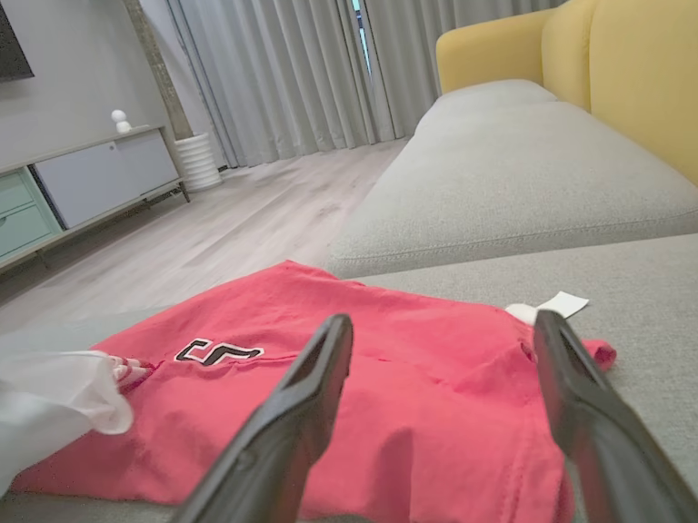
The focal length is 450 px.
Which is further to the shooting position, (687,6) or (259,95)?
(259,95)

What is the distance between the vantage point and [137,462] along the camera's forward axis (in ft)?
0.834

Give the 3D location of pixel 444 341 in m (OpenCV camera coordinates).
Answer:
(0.057, 0.048, 0.259)

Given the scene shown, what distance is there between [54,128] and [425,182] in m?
2.653

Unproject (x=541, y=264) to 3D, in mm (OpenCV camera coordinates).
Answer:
(167, 2, 371)

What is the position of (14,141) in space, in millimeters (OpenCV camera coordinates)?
(-1608, -580, 2505)

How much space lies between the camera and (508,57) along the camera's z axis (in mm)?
2374

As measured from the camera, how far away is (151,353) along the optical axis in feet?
1.127

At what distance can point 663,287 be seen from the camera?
28.0 centimetres

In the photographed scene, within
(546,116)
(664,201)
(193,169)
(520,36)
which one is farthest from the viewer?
(193,169)

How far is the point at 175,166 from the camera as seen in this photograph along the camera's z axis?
10.033 feet

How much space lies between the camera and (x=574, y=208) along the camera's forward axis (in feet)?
1.762

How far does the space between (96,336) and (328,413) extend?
1.502 feet

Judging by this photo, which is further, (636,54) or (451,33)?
(451,33)

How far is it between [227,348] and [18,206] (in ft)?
7.407

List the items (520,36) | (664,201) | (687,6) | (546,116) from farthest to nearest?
(520,36) > (546,116) > (687,6) > (664,201)

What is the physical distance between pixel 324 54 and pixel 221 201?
142.9 cm

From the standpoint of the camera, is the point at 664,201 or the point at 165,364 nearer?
the point at 165,364

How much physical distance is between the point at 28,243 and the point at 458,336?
7.790 ft

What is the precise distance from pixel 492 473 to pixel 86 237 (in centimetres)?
313.1

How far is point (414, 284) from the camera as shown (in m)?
0.404

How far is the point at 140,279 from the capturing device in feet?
6.213

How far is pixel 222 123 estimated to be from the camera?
156.80 inches
